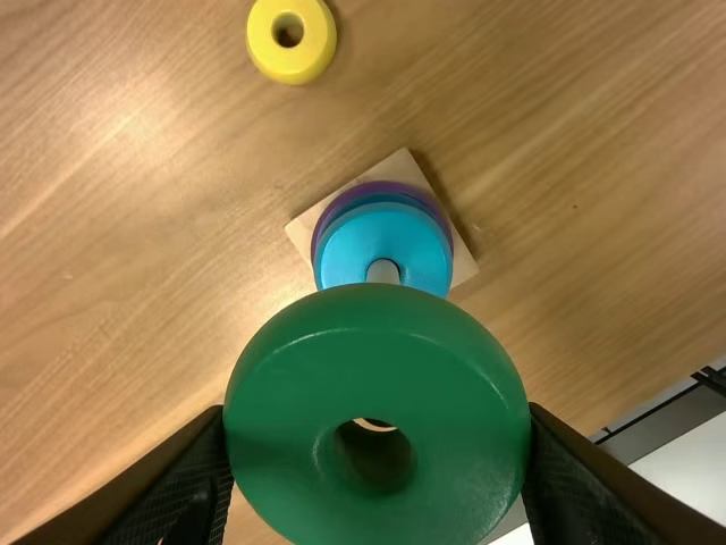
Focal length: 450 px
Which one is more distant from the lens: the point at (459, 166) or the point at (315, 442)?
The point at (459, 166), I'd say.

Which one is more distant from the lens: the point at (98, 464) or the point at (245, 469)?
The point at (98, 464), I'd say.

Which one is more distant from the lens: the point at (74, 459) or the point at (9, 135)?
The point at (74, 459), I'd say.

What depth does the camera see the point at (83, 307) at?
Its depth is about 29.2cm.

